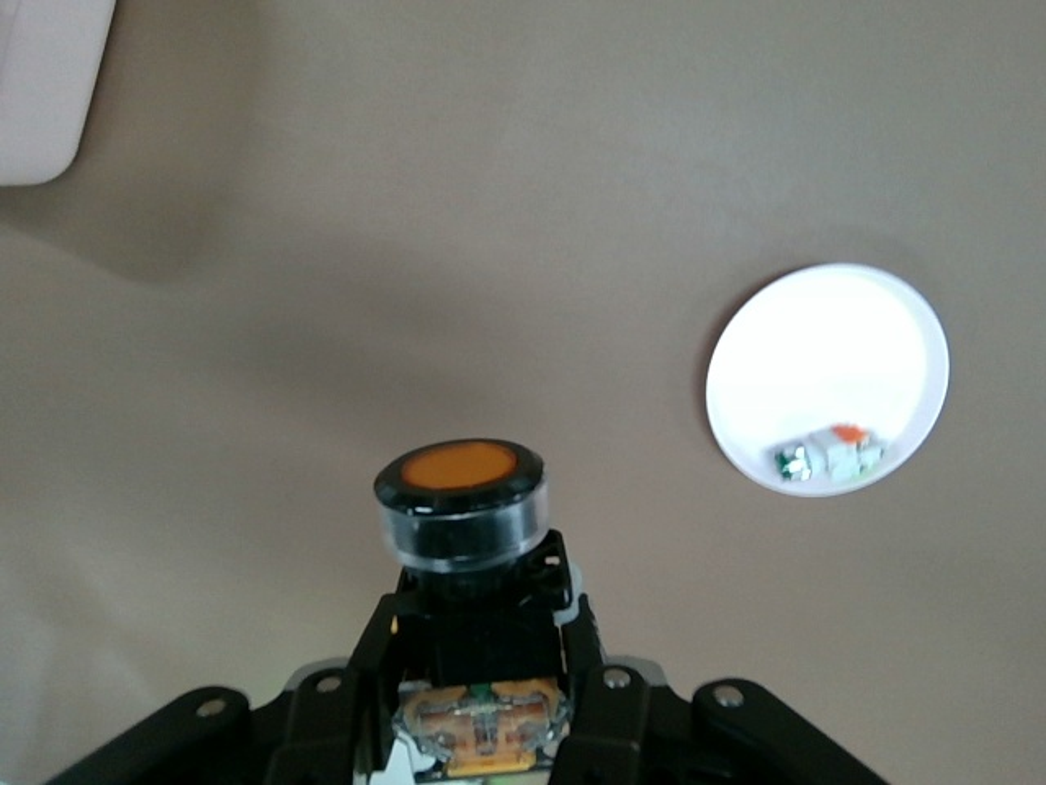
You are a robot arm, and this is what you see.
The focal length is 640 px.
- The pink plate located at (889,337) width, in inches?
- Just about 7.5 in.
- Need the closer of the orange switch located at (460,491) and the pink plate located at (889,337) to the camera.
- It's the orange switch.
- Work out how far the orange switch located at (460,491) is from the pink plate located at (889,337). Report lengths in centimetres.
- approx 47.7 cm
